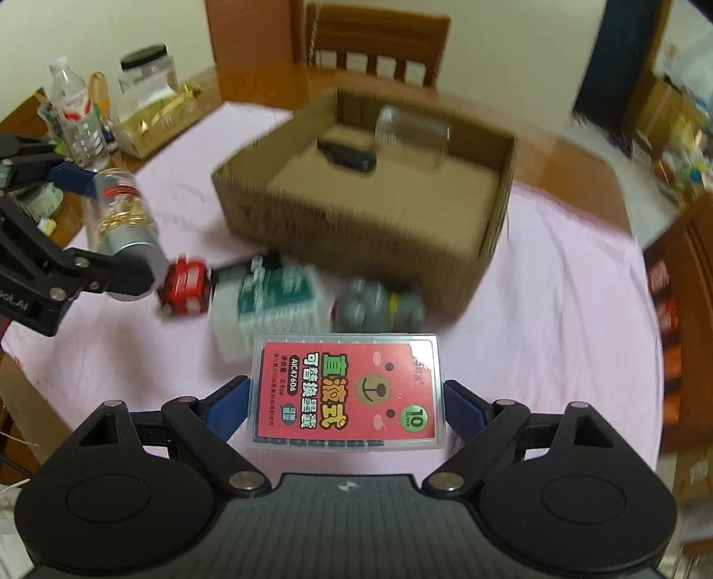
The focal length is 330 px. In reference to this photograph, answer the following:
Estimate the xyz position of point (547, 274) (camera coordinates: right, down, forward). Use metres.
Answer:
(0.206, -0.018, 0.324)

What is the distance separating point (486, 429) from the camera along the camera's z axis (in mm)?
76

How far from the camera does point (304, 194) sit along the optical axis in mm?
356

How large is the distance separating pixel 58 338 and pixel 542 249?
551 mm

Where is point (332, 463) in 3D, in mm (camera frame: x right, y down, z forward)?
(-17, 126, 222)

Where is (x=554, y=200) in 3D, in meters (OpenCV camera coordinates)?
(0.275, -0.126, 0.402)

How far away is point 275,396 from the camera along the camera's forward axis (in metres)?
0.128

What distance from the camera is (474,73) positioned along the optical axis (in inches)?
66.02

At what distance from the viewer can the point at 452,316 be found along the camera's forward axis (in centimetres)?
29.4

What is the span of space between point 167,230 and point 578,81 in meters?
2.172

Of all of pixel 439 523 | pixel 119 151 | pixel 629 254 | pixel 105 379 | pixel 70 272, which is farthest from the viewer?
pixel 119 151

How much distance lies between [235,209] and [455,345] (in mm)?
236

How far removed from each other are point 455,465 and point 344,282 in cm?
25.4

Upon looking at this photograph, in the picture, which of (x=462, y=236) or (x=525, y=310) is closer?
(x=525, y=310)

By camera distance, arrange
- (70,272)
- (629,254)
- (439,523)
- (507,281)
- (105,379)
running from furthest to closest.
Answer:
(629,254), (507,281), (105,379), (70,272), (439,523)

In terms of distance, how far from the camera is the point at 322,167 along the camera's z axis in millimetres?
386

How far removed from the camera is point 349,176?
1.238 ft

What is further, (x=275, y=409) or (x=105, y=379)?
(x=105, y=379)

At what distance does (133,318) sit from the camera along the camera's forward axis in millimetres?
278

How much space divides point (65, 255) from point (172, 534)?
0.376ft

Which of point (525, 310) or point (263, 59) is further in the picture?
point (263, 59)

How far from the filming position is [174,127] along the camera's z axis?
1.490ft

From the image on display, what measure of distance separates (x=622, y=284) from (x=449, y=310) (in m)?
0.255
